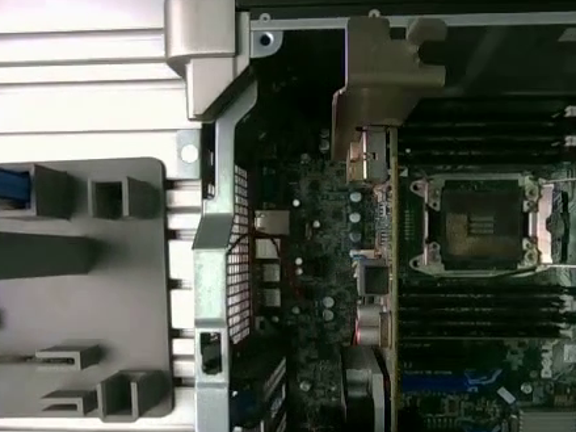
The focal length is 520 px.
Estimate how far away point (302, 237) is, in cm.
39.0
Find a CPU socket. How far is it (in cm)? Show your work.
Position in the image: (480, 218)
Opposite edges: (424, 225), (537, 225)
Span in pixels = 537 - 424 = 113 px
Real span ≈ 8.1 cm
Distance = focal length · real span / span in pixels = 520 · 8.1 / 113 = 37.3 cm
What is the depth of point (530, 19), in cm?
23.0
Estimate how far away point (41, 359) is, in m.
0.41
